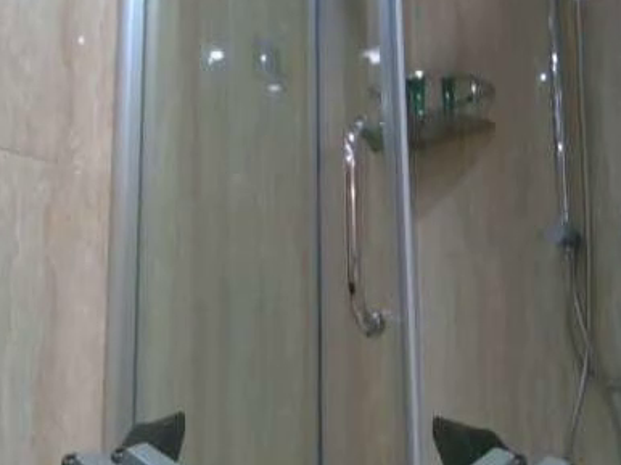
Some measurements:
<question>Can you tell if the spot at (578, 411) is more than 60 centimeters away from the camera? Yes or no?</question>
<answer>Yes.</answer>
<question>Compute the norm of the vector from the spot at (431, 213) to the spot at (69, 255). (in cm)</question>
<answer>93.4 centimeters.</answer>
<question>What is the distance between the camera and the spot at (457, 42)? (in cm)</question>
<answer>139.3 centimeters.</answer>
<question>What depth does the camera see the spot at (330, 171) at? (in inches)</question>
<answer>21.2 inches.</answer>
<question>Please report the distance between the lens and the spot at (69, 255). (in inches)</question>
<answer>28.5 inches.</answer>
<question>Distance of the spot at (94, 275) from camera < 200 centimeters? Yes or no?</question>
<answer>Yes.</answer>
